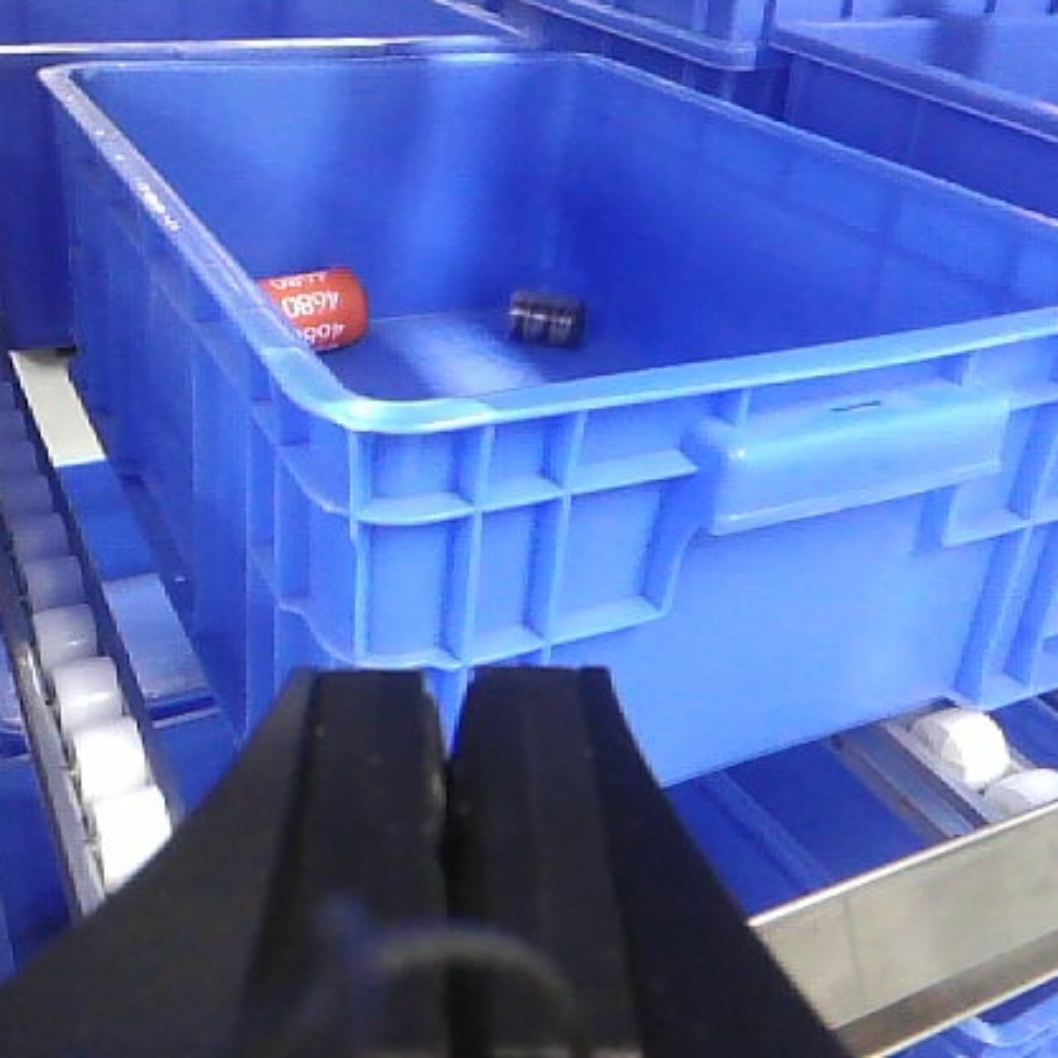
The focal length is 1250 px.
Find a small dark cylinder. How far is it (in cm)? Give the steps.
Position in the image: (544, 315)
Opposite edges: (509, 316), (585, 323)
Apparent size = √((585 - 509)² + (323 - 316)²) = 76 px
Real size ≈ 4.5 cm
Depth = focal length · real size / apparent size = 1250 · 4.5 / 76 = 74.0 cm
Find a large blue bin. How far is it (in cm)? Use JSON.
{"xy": [709, 437], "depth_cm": 33.7}
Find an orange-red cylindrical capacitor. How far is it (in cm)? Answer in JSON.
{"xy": [315, 305], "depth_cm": 69.7}
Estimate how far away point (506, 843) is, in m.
0.088
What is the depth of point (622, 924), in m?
0.079
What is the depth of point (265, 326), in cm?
34.1
